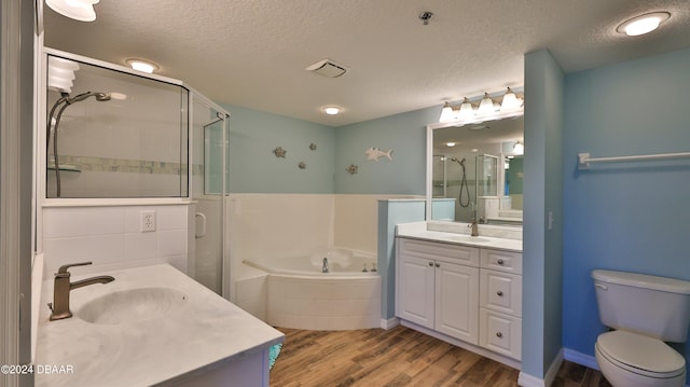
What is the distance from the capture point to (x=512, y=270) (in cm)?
223

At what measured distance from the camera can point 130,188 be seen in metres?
2.27

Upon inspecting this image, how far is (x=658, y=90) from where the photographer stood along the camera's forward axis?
209cm

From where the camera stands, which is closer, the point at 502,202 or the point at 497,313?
the point at 497,313

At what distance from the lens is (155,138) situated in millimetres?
2438

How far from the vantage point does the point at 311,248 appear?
161 inches

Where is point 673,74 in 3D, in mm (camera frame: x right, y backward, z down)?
(2160, -2041, -780)

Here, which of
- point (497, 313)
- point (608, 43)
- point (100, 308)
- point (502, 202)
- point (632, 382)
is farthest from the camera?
point (502, 202)

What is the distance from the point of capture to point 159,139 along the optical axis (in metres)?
2.44

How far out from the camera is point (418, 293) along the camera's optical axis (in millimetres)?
2797

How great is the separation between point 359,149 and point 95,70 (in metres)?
2.83

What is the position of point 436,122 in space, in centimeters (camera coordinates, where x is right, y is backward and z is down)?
(97, -331, -76)

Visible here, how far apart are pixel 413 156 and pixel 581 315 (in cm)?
204

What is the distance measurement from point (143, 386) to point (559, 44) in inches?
101

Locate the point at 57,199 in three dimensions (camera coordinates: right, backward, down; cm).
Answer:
(-140, -151, 3)

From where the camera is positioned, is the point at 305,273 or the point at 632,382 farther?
the point at 305,273

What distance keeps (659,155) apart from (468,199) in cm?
137

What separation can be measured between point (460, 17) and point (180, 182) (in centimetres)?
200

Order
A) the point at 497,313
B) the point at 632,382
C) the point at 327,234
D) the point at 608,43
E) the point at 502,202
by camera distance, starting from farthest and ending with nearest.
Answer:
the point at 327,234
the point at 502,202
the point at 497,313
the point at 608,43
the point at 632,382

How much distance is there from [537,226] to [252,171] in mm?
2854

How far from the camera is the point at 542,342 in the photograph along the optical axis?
198 centimetres

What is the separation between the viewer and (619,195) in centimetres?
222
